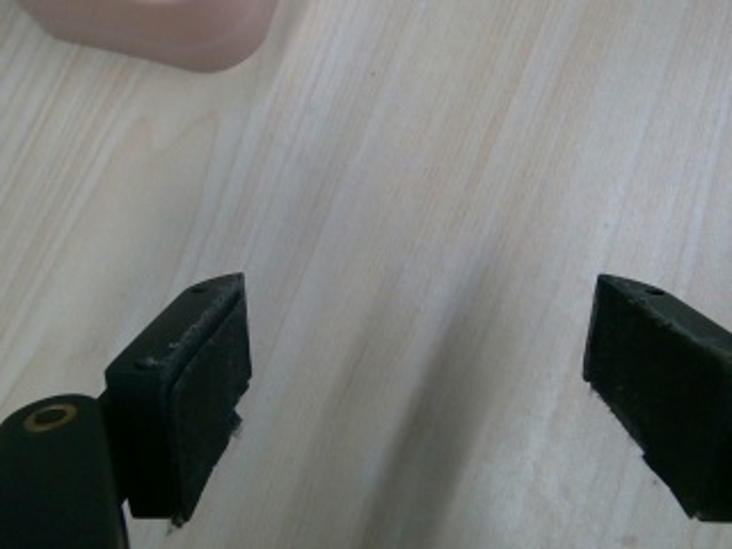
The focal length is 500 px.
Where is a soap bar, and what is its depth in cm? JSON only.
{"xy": [197, 35], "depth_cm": 14.7}
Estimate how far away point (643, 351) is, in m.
0.08
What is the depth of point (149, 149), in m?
0.16
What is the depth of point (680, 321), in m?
0.08
